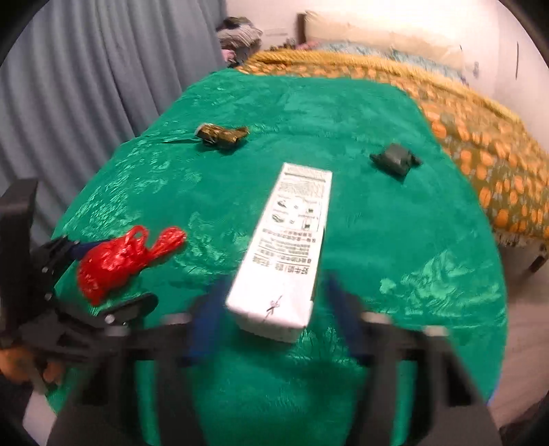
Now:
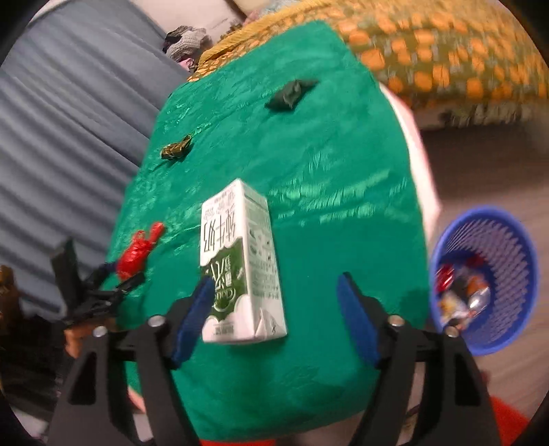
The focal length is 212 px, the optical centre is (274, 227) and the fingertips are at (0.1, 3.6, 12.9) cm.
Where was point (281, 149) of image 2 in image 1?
[401, 225]
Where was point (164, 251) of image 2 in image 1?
[181, 285]
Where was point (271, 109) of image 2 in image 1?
[374, 163]
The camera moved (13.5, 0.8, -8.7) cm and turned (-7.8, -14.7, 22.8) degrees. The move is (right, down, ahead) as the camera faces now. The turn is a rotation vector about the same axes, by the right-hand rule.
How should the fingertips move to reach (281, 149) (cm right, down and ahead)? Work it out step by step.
Same point in image 1: (401, 225)
Lens distortion: too large to triangulate
Depth ≈ 22.1 cm
Right of the camera ≈ 0.8 cm
Down from the camera ≈ -8.5 cm
Offset = (right, down, depth) − fingertips = (0.8, -8.5, 22.1) − (0.1, 3.6, 12.9) = (0.7, -12.1, 9.2) cm
Between the fingers? no
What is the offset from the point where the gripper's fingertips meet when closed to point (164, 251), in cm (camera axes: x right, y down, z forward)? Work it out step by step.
Same point in image 1: (181, 285)
Lens distortion: too large to triangulate
Depth ≈ 26.3 cm
Right of the camera ≈ -15.1 cm
Down from the camera ≈ 3.4 cm
Offset = (right, down, depth) − fingertips = (-15.1, 3.4, 26.3) − (0.1, 3.6, 12.9) = (-15.2, -0.2, 13.4) cm
Between the fingers? no
